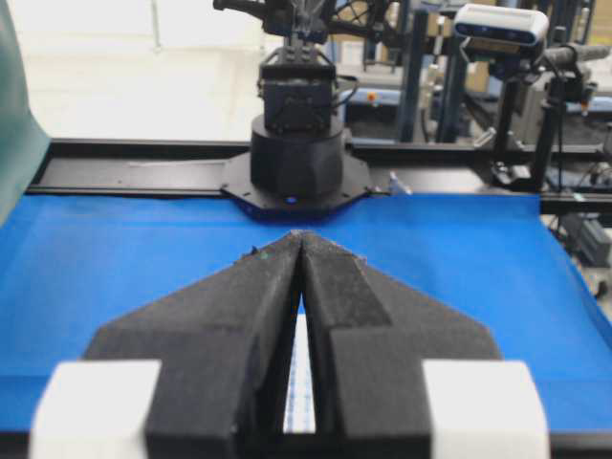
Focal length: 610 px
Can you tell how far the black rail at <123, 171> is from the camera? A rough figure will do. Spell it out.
thirty-two inches
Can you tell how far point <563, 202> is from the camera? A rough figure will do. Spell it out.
twenty-nine inches
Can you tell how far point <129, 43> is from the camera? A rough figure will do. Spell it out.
one hundred sixty-four inches
